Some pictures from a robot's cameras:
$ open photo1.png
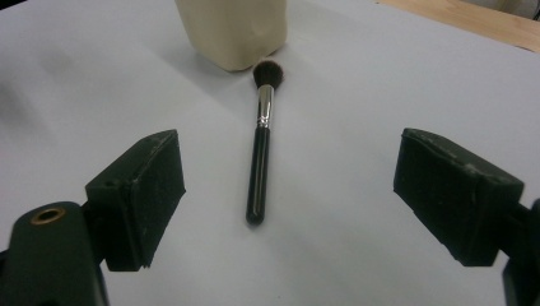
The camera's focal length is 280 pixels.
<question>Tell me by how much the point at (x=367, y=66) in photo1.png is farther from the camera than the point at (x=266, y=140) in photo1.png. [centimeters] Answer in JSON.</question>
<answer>{"value_cm": 5.2}</answer>
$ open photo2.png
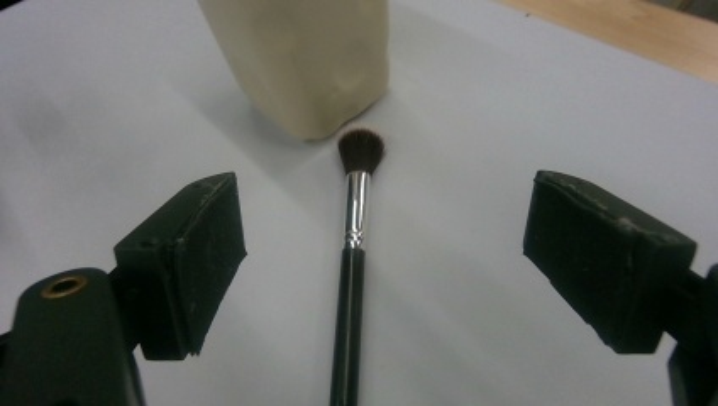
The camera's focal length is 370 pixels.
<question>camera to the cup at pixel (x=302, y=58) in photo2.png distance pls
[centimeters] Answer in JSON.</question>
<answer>{"value_cm": 17.9}</answer>
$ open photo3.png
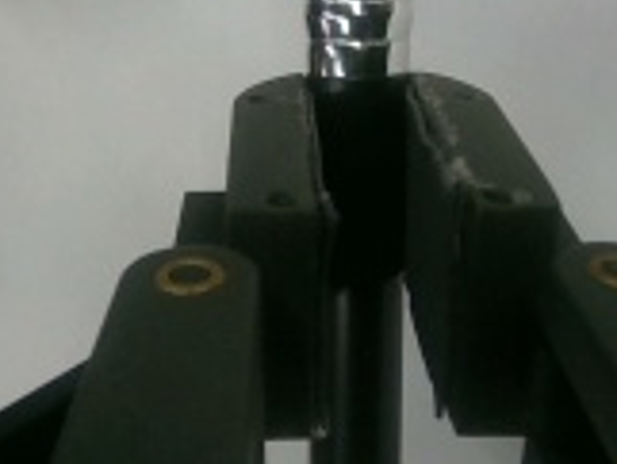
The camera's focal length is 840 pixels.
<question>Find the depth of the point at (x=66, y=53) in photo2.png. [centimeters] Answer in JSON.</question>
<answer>{"value_cm": 31.8}</answer>
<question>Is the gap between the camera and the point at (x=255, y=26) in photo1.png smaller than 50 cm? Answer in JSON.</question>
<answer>{"value": true}</answer>
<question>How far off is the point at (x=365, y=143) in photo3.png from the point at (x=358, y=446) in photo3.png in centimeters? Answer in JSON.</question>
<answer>{"value_cm": 3.5}</answer>
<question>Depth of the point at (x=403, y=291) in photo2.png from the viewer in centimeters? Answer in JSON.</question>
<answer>{"value_cm": 17.7}</answer>
